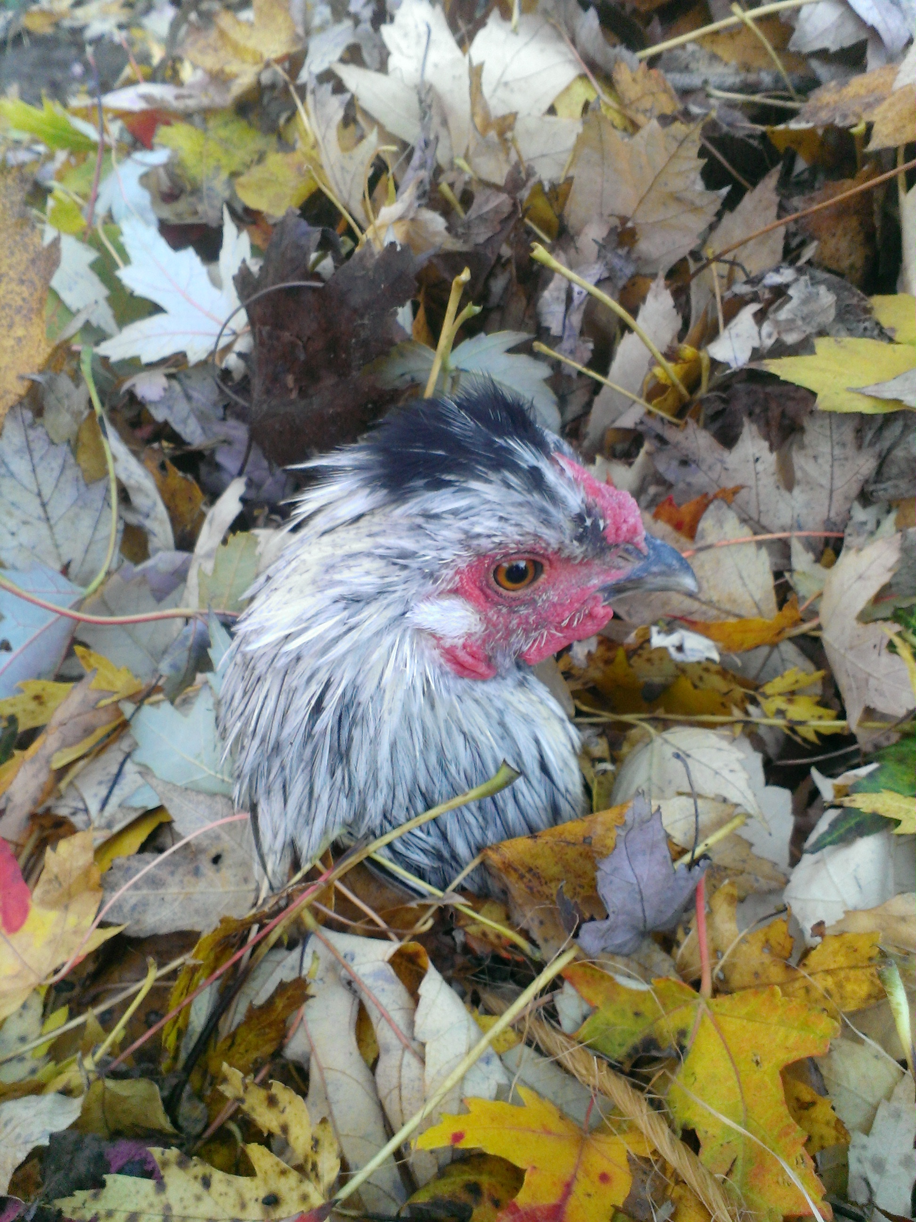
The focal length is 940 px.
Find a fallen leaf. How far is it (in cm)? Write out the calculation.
Position in the image: (764, 472)
Edge pixels: (652, 428), (867, 479)
Size in pixels = √((867 - 652)² + (479 - 428)²) = 221 px
Physical size ≈ 5.5 cm
Distance from the camera = focal length × physical size / size in pixels = 940 × 5.5 / 221 = 23.4 cm
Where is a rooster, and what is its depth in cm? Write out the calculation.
Position in the image: (429, 634)
Edge pixels: (275, 880), (543, 429)
Size in pixels = √((543 - 275)² + (880 - 429)²) = 525 px
Physical size ≈ 11.3 cm
Distance from the camera = focal length × physical size / size in pixels = 940 × 11.3 / 525 = 20.2 cm
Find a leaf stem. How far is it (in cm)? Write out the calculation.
Position in the image: (458, 1074)
Edge pixels: (336, 1204), (576, 947)
Size in pixels = √((576 - 336)² + (1204 - 947)²) = 352 px
Physical size ≈ 6.5 cm
Distance from the camera = focal length × physical size / size in pixels = 940 × 6.5 / 352 = 17.4 cm
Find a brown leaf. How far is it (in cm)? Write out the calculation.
Position in the image: (319, 342)
Edge pixels: (294, 459), (319, 232)
Size in pixels = √((319 - 294)² + (459 - 232)²) = 228 px
Physical size ≈ 5.9 cm
Distance from the camera = focal length × physical size / size in pixels = 940 × 5.9 / 228 = 24.3 cm
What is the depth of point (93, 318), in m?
0.283
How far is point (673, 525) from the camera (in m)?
0.239
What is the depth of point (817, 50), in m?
0.252
